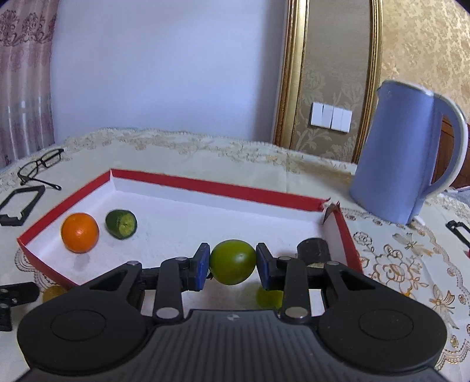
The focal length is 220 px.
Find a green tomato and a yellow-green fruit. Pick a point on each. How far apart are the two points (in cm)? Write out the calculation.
Green tomato: at (232, 261), depth ≈ 12.2 cm
Yellow-green fruit: at (268, 296), depth ≈ 13.7 cm
Offset across the image ≈ 4.0 cm
Depth offset = 13.7 − 12.2 = 1.5 cm
Distance = √(offset across the image² + depth offset²) = √(4.0² + 1.5²) = 4.3 cm
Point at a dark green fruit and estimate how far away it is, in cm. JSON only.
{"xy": [120, 223], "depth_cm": 20.3}
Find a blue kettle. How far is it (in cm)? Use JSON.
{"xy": [406, 164], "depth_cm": 25.7}
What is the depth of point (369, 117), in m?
0.724
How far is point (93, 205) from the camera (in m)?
0.256
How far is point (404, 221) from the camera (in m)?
0.286
